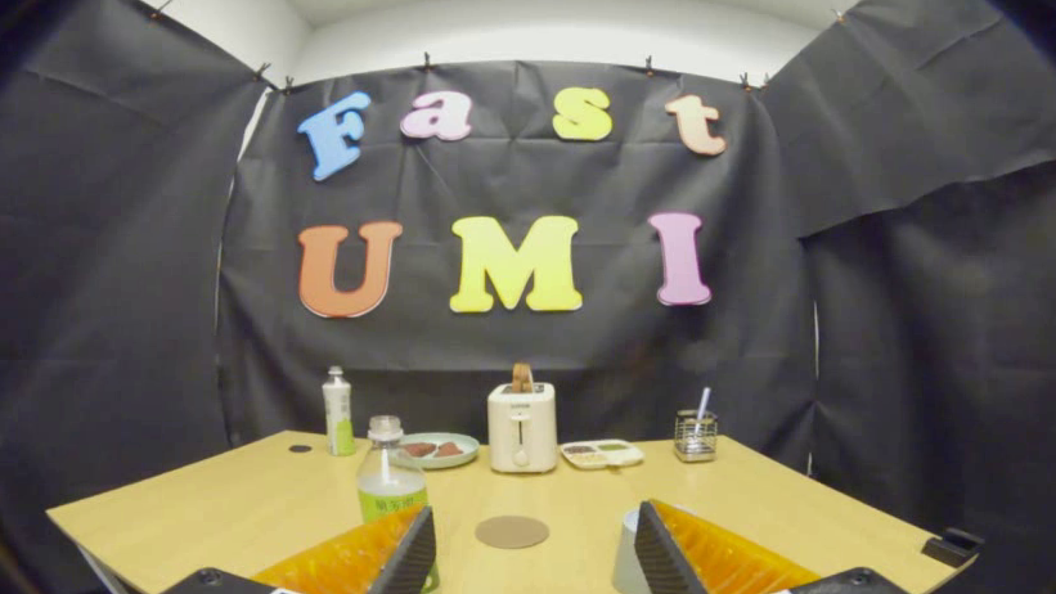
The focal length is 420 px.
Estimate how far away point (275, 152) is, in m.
1.032
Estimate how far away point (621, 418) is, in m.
1.081
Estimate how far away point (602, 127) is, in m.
1.139
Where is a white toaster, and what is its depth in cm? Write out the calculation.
Pixel: (524, 453)
Endpoints: (489, 430), (556, 427)
Span in pixels = √((556 − 489)² + (430 − 427)²) = 67 px
Physical span ≈ 12.6 cm
Depth = focal length × physical span / span in pixels = 420 × 12.6 / 67 = 79.0 cm
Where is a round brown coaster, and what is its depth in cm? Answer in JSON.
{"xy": [507, 530], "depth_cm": 50.8}
